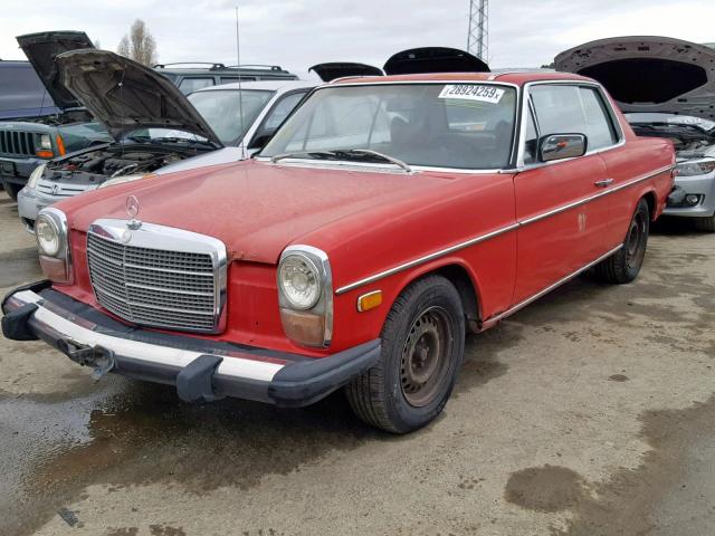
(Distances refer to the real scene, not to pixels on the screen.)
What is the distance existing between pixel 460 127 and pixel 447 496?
2.07 meters

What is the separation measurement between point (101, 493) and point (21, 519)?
30 centimetres

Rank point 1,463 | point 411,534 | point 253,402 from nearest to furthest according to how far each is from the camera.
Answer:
point 411,534 → point 1,463 → point 253,402

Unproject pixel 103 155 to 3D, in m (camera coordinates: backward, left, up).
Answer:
(-6.68, 2.52, 1.11)

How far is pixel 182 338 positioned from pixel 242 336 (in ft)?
0.93

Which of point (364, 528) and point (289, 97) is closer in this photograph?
point (364, 528)

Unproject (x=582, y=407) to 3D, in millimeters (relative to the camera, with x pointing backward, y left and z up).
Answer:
(-3500, -1172, -724)

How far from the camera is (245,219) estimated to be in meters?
2.96

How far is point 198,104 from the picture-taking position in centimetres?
713

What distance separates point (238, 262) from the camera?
2770 mm

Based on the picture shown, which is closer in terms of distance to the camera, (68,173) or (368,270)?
(368,270)

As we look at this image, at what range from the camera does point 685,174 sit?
7.41 m

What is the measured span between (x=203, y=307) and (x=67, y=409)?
125 cm

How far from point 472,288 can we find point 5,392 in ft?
8.65

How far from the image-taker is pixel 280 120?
649cm

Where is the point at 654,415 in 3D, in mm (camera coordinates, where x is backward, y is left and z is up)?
(-3412, -1505, -751)

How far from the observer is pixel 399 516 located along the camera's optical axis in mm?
2621

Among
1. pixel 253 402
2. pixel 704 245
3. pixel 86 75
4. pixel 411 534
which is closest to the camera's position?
pixel 411 534

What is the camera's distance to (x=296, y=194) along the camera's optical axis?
3293mm

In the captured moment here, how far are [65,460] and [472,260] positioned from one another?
213cm

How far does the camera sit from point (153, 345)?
287cm

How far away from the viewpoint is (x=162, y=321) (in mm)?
2996

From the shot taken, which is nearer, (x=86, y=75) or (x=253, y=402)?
(x=253, y=402)
